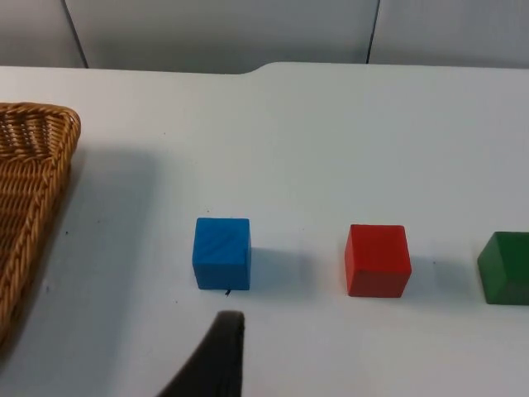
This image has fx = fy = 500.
Operator: If you cut the picture in two and binned the half without the part of the basket @ column 39, row 134, which half, left or right, did you bin?
Robot: right
Operator: Which way in the image should the red block @ column 377, row 256 be dragged so it ends up nearer the green cube @ column 504, row 258, left or right?
Robot: right
Operator: From the camera's view, the blue cube @ column 223, row 246 is on which side of the red block @ column 377, row 256: right or left?
Robot: left
Operator: Asked which side of the green cube @ column 504, row 258 the blue cube @ column 223, row 246 is on, which answer would be a lie, right or left?
Robot: right
Operator: If the photo were rotated 180 degrees, which side would the basket @ column 39, row 134 end up on, right or left?
Robot: right
